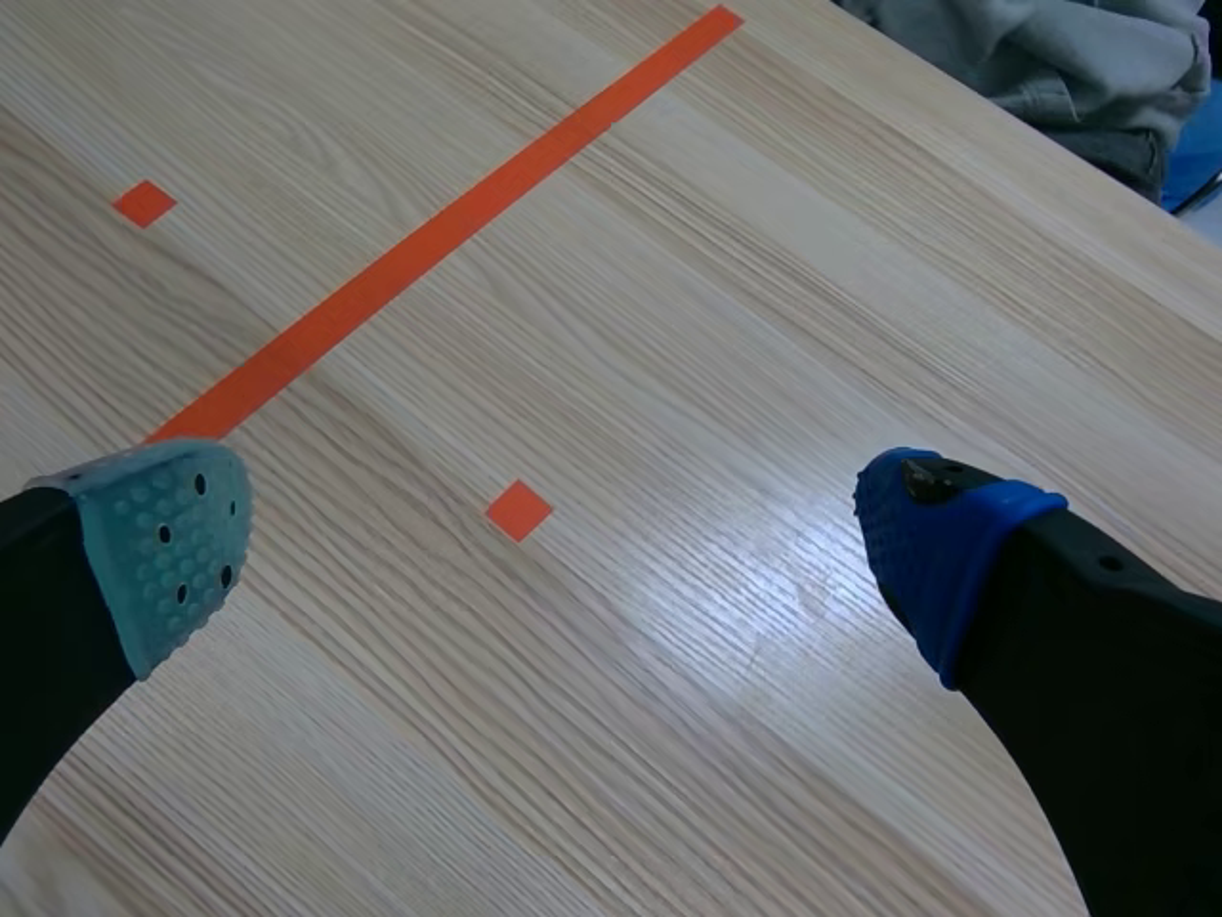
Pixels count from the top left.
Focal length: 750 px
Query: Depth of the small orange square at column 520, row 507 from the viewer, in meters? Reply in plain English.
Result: The small orange square at column 520, row 507 has a depth from the camera of 0.31 m.
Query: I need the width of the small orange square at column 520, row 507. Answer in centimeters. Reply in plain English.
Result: To fit around the small orange square at column 520, row 507, the fingers should spread 2 cm.
